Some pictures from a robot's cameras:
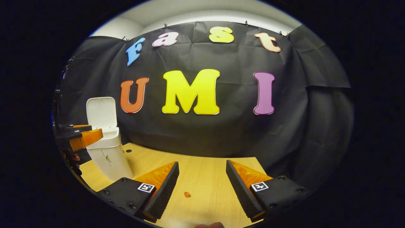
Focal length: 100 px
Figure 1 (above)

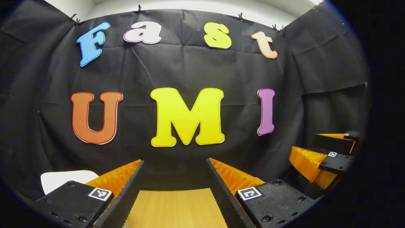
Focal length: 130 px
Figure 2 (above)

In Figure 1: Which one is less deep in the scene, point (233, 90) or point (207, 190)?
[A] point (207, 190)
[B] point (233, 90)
A

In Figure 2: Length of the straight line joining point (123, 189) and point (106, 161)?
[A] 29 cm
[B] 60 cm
B

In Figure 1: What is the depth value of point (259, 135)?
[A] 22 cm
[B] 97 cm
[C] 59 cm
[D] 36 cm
C

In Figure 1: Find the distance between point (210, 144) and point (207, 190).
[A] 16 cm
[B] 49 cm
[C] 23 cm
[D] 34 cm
D

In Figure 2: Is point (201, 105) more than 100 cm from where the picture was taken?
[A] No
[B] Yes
A

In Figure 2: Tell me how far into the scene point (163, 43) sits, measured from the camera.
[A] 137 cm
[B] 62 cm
B

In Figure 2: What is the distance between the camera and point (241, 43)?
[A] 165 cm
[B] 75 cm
B

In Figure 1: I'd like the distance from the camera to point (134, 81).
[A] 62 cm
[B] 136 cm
A

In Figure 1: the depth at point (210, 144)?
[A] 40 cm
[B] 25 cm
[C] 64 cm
C

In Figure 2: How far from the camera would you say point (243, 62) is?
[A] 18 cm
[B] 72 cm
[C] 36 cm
B

